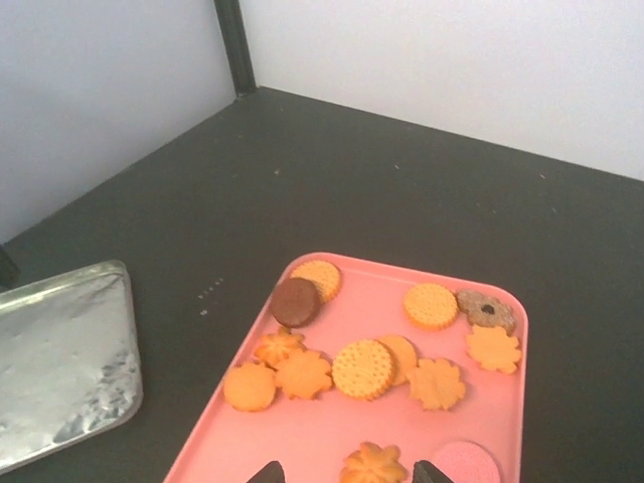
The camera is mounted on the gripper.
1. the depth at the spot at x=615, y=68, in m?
around 0.459 m
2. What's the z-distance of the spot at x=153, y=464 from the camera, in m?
around 0.314 m
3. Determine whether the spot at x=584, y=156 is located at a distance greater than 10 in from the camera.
yes
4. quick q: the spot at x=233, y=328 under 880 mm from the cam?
yes
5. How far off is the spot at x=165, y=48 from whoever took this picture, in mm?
around 672 mm
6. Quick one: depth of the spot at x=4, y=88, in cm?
around 52.6 cm
